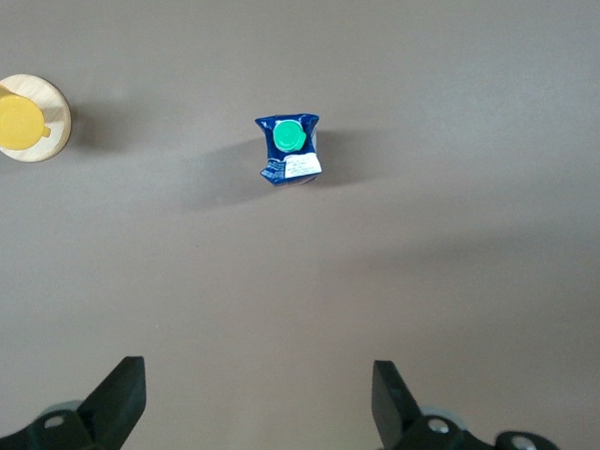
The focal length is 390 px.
How far off are the gripper fingertips from the green cap at 291,137? Roughly is fine. Say it as you would aloud.
Answer:
Eleven inches
